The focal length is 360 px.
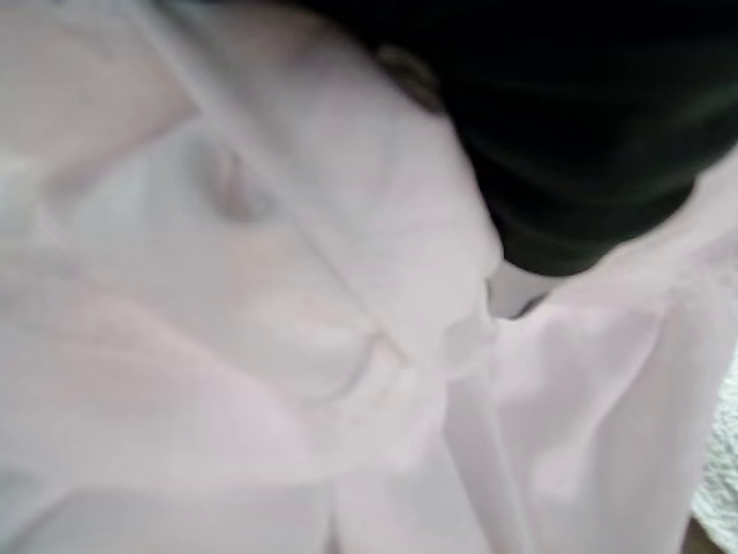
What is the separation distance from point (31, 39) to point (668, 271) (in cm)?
18.0

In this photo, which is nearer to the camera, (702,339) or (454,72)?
(454,72)

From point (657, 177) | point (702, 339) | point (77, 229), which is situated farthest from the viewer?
point (702, 339)

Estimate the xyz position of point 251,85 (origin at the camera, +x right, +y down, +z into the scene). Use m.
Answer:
(-0.022, -0.038, 0.064)

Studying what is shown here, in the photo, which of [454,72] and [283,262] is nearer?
[454,72]

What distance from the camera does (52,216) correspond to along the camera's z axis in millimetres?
75

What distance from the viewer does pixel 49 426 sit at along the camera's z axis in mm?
82

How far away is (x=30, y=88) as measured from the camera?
67 mm

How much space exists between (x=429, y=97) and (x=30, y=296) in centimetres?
9.4

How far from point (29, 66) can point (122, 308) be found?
0.05m

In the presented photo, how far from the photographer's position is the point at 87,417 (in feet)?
0.28

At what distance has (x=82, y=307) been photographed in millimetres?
83

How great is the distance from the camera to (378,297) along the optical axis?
80 mm

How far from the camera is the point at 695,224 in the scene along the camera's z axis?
0.10 m

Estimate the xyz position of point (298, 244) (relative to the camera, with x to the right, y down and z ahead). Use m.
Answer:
(-0.017, -0.011, 0.077)

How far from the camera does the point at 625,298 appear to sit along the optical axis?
136 millimetres

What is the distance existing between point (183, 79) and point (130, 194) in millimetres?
26

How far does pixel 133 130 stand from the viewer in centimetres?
7.2

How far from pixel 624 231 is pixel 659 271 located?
3.29 inches

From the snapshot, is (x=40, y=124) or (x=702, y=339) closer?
(x=40, y=124)

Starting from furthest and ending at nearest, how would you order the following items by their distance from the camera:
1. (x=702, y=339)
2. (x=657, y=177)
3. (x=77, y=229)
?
(x=702, y=339), (x=77, y=229), (x=657, y=177)

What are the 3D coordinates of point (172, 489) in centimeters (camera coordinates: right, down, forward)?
(-5.4, 5.1, 9.5)

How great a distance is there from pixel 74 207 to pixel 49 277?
0.060ft
